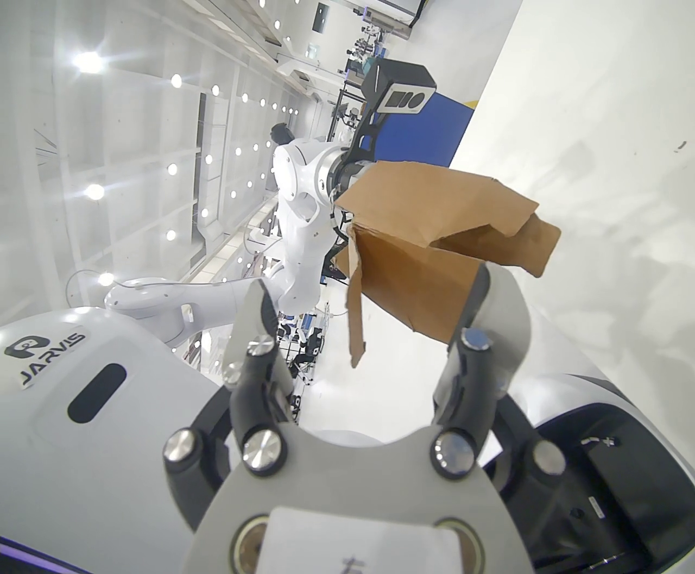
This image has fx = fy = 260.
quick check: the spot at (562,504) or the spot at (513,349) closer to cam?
the spot at (513,349)
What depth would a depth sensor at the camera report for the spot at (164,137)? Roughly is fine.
4429 millimetres
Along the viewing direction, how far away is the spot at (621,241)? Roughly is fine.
253 millimetres
